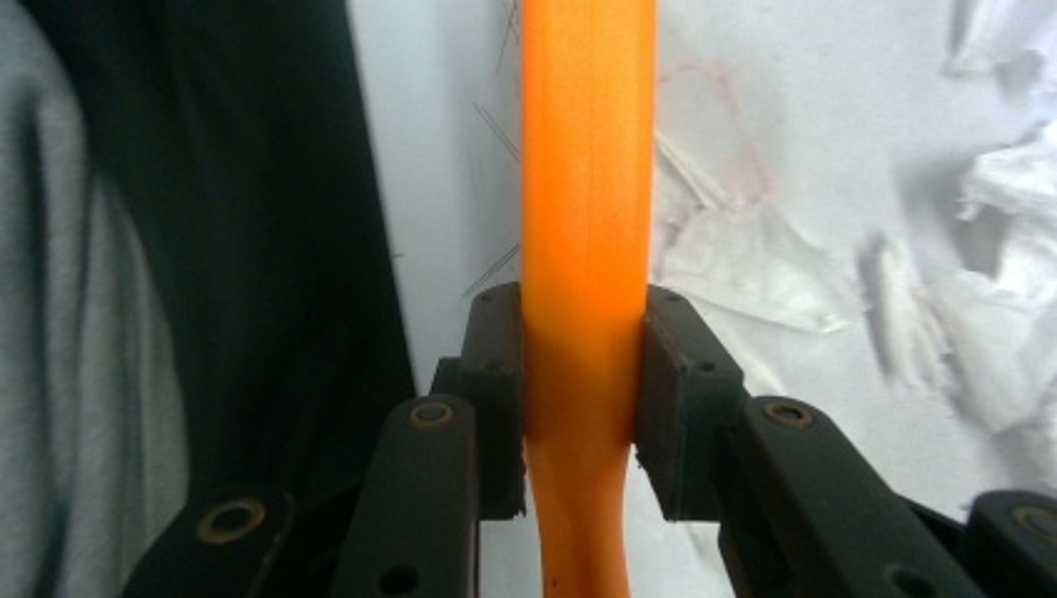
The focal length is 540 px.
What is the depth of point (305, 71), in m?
0.188
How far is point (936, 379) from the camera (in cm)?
15.8
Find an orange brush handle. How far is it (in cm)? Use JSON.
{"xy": [589, 36], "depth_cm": 8.2}
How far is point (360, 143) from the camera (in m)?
0.173
